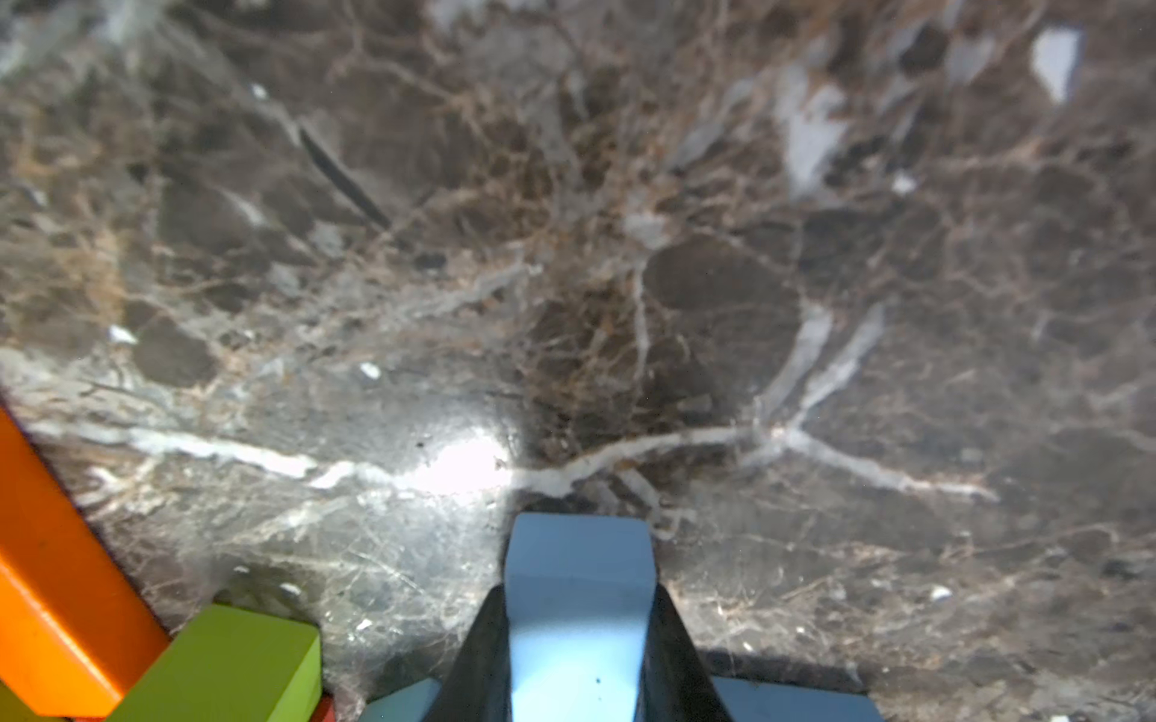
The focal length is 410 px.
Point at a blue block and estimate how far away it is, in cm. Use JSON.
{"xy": [580, 562], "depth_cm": 7.9}
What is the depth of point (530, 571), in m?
0.078
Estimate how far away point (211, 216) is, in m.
0.066
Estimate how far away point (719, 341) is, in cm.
7.1
